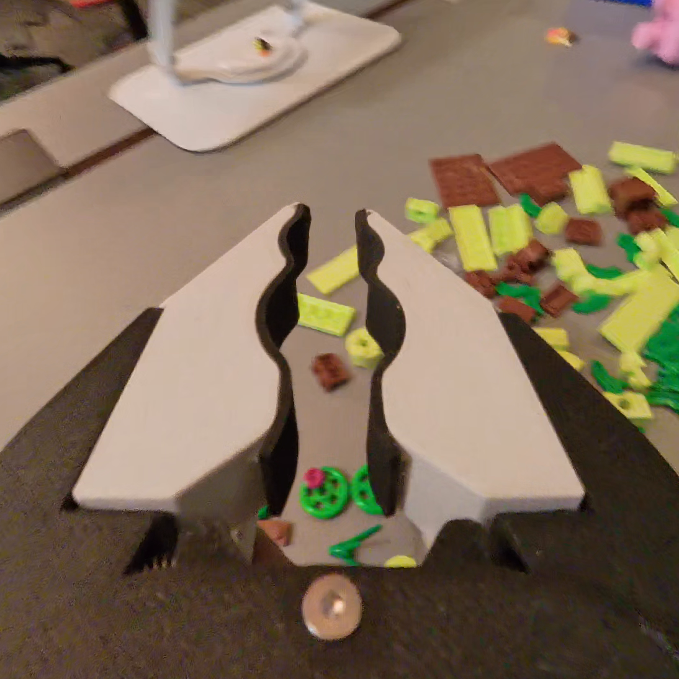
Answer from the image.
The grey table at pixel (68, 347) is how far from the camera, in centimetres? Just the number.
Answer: 26.6
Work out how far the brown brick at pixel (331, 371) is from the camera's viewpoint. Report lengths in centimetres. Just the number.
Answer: 23.1
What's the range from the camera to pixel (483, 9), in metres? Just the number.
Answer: 0.422
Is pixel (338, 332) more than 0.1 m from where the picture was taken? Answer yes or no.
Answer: Yes
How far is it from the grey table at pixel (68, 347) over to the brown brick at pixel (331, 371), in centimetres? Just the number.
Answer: 14.3
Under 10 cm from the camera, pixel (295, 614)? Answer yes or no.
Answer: Yes
